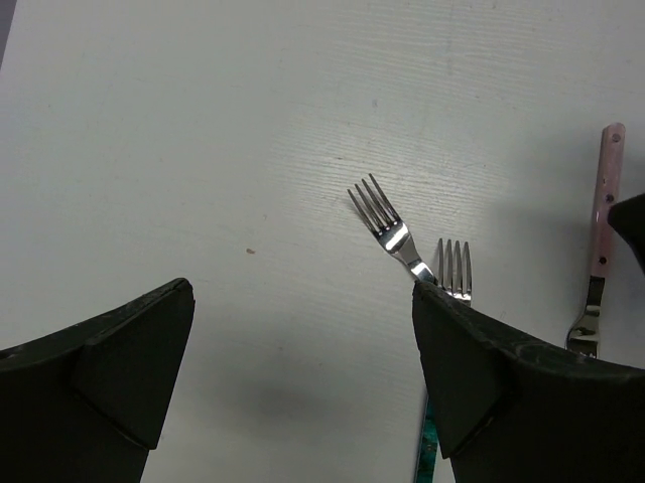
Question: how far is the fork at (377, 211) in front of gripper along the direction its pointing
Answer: The fork at (377, 211) is 133 mm ahead.

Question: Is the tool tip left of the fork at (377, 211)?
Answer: Yes.

